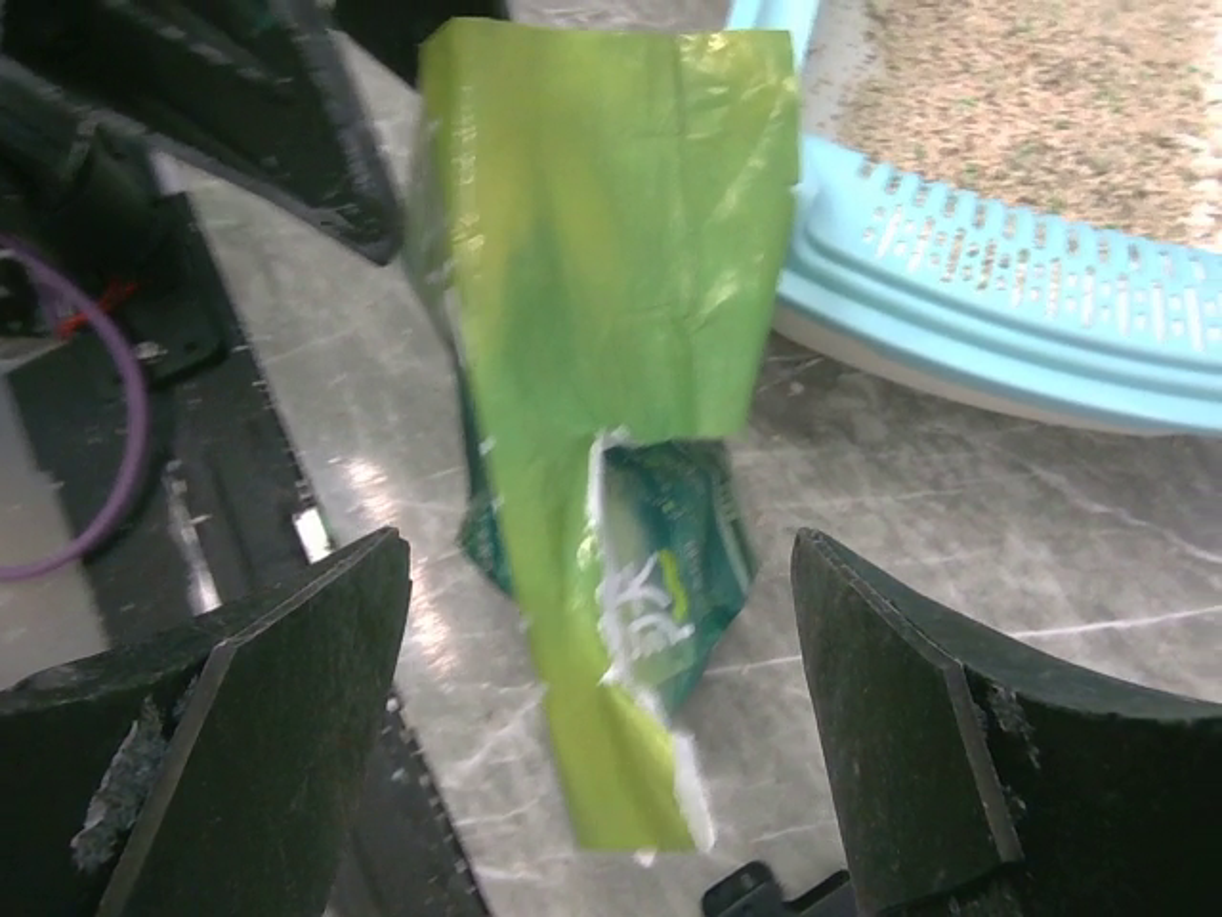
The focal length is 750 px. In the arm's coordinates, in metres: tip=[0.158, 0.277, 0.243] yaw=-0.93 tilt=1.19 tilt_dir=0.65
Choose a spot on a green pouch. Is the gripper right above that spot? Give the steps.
Green pouch: pixel (600, 195)
Where the gripper would land: (613, 584)
Gap right in the picture ~ -0.004 m
Gap up in the picture ~ 0.109 m
Picture right, in the arm's axes = (cos(yaw), sin(yaw)) = (cos(-0.93), sin(-0.93)) = (0.598, -0.802)
Picture up, in the arm's axes = (-sin(yaw), cos(yaw)) = (0.802, 0.598)
Move = gap right * picture right + gap up * picture up = -0.004 * (0.598, -0.802) + 0.109 * (0.802, 0.598) = (0.085, 0.068) m
Target = tip + move = (0.158, 0.277) + (0.085, 0.068) = (0.243, 0.345) m
Distance to move = sqrt(0.085**2 + 0.068**2) = 0.109 m
Lined up (within 0.02 m)? 0.109 >= 0.02, so no
